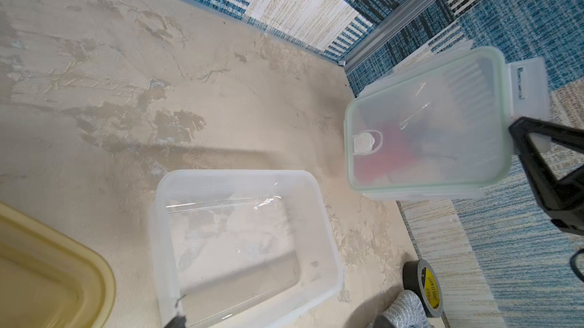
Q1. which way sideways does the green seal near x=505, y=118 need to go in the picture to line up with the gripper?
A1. Left

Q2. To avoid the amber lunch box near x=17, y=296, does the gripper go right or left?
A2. Right

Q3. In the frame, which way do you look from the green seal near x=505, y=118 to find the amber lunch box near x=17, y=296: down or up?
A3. Down

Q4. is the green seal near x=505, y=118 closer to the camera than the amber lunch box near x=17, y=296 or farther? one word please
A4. Farther

